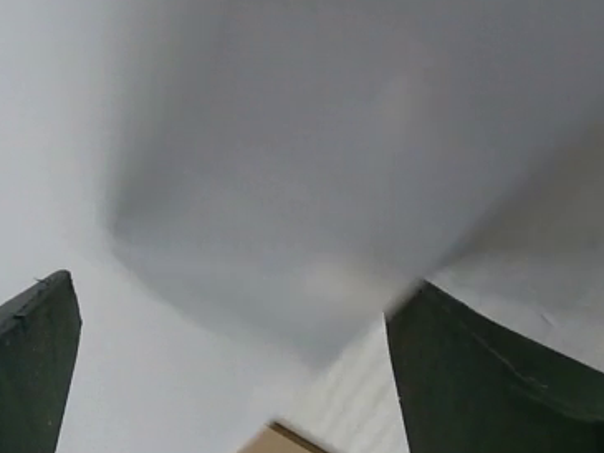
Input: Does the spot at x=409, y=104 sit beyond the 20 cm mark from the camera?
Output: no
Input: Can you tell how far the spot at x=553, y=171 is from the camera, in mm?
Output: approx. 132 mm
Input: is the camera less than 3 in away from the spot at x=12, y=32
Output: no
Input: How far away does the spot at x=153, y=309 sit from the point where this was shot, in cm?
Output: approx. 18.9 cm
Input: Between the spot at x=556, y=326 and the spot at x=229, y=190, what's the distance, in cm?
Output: approx. 8.1 cm
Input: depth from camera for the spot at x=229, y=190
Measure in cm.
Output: approx. 15.4 cm
